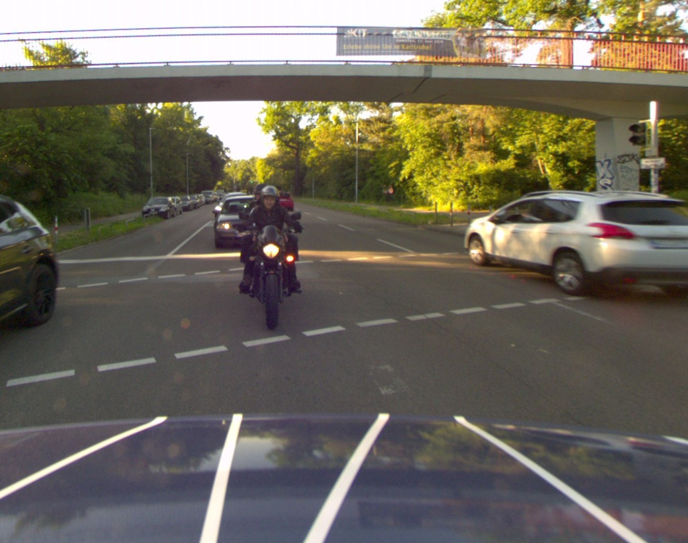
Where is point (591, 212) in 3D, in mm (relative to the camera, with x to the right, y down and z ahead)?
(3419, -925, 7213)

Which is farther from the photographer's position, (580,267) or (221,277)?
(221,277)

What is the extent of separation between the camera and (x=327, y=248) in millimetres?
12362

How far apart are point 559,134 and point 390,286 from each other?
75.1 ft

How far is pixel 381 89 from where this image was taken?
15083 mm

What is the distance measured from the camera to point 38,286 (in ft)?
15.2

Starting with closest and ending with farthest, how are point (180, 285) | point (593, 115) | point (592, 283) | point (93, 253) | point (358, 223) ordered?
point (592, 283) → point (180, 285) → point (93, 253) → point (593, 115) → point (358, 223)

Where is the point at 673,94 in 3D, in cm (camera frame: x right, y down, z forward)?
(1078, -615, 1689)

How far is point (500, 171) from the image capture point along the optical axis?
2828 cm

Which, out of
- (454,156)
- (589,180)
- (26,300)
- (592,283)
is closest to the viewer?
(26,300)

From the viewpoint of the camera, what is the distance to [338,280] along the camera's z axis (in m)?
8.20

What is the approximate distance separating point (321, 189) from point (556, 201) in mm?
51024

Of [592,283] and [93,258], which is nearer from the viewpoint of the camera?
[592,283]

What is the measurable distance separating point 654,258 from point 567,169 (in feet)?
78.4

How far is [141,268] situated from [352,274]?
4.67m

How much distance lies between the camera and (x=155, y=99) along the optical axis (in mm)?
14167

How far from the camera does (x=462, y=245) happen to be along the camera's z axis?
47.9 feet

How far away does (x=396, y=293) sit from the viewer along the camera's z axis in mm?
7561

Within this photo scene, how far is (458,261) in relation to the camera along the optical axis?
11.4 meters

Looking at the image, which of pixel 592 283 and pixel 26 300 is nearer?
pixel 26 300

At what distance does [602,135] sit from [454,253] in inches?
401

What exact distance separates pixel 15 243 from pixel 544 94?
17268 millimetres

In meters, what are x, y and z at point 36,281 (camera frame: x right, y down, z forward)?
(-3.68, 0.19, 4.61)
